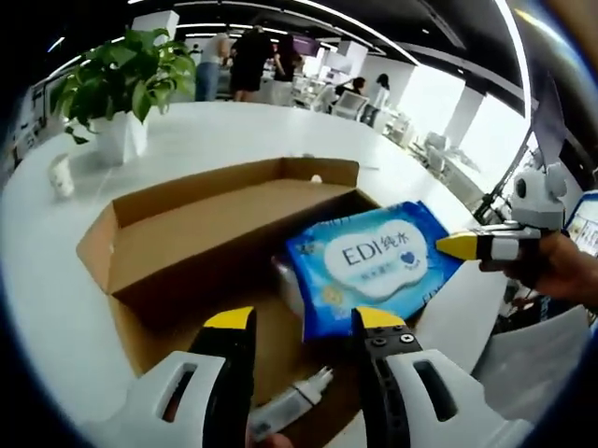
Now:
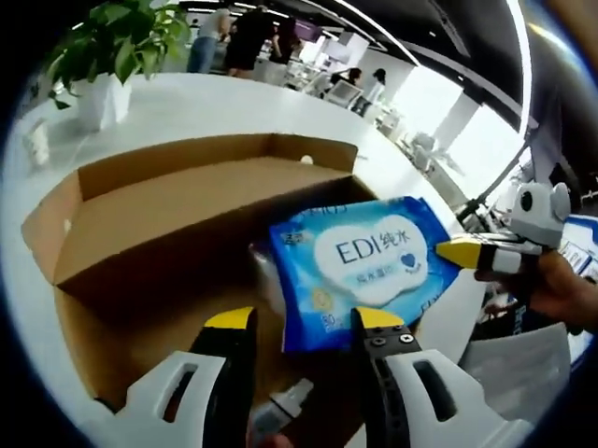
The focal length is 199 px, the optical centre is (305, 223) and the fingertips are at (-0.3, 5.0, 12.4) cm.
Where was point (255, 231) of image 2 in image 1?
[275, 246]
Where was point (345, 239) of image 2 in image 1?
[350, 245]
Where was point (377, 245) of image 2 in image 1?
[378, 248]
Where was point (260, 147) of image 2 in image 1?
[273, 171]
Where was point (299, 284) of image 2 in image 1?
[313, 284]
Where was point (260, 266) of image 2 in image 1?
[282, 274]
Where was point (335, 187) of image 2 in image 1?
[342, 201]
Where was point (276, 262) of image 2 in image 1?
[294, 269]
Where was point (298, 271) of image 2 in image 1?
[311, 274]
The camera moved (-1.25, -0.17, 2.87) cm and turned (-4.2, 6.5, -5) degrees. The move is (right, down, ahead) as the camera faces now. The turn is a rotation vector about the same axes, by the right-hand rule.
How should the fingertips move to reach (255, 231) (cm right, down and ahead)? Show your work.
In image 1: (275, 246)
Lens distortion: small
With the camera's turn undone = (275, 246) rotated by (4.2, -6.5, 5) degrees = (250, 228)
Disparity in x = 250 − 255 = -5 px, too small to triangulate
Depth by eye ≈ 16.7 cm
Right of the camera = (x − centre x) × depth ÷ focal length = (255 − 305) × 16.7 ÷ 199 = -4.2 cm
Down from the camera = (y − centre y) × depth ÷ focal length = (231 − 223) × 16.7 ÷ 199 = 0.7 cm
Offset = (right, down, depth) − fingertips = (-4.2, 0.7, 16.7) − (-0.3, 5.0, 12.4) = (-3.9, -4.3, 4.3) cm
Would the fingertips close on that exact spot? no
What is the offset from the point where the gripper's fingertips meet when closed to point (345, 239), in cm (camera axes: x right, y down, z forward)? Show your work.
In image 1: (350, 245)
Lens distortion: small
With the camera's turn undone = (350, 245) rotated by (4.2, -6.5, 5) degrees = (325, 233)
Disparity in x = 325 − 345 = -20 px
Pixels from centre = 325 − 305 = 20 px
Depth = (focal length × move right − pixels from centre × move ahead) ÷ disparity = (199 × (-1.25) − 20 × 2.87) ÷ (-20) = (-248.75 − 57.4) ÷ (-20) = -306.15 ÷ (-20) = 15.3 cm
Right of the camera = (x − centre x) × depth ÷ focal length = (345 − 305) × 15.3 ÷ 199 = 3.1 cm
Down from the camera = (y − centre y) × depth ÷ focal length = (239 − 223) × 15.3 ÷ 199 = 1.2 cm
Offset = (right, down, depth) − fingertips = (3.1, 1.2, 15.3) − (-0.3, 5.0, 12.4) = (3.4, -3.8, 2.9) cm
Would the fingertips close on that exact spot? no
